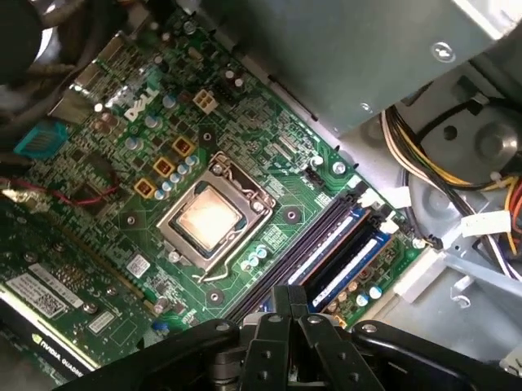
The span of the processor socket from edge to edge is 6.7 cm.
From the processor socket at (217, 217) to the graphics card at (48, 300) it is 9.9 cm.
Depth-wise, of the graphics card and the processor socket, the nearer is the graphics card.
